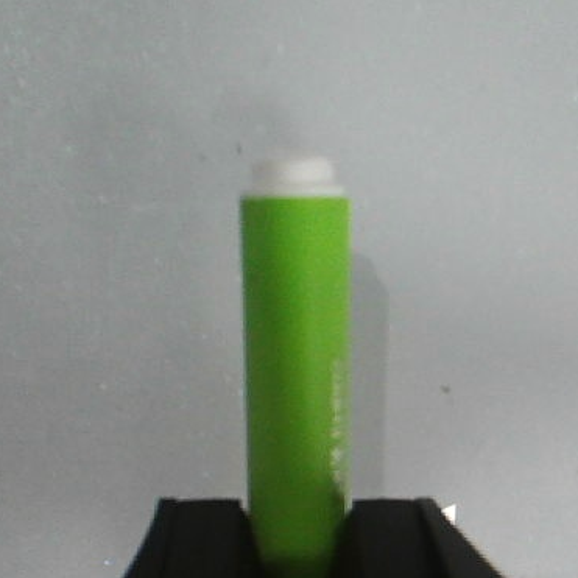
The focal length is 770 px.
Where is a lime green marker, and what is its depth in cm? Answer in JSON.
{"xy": [295, 207], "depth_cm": 9.5}
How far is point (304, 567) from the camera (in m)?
0.108
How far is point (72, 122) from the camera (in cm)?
12.6
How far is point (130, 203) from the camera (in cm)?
12.8
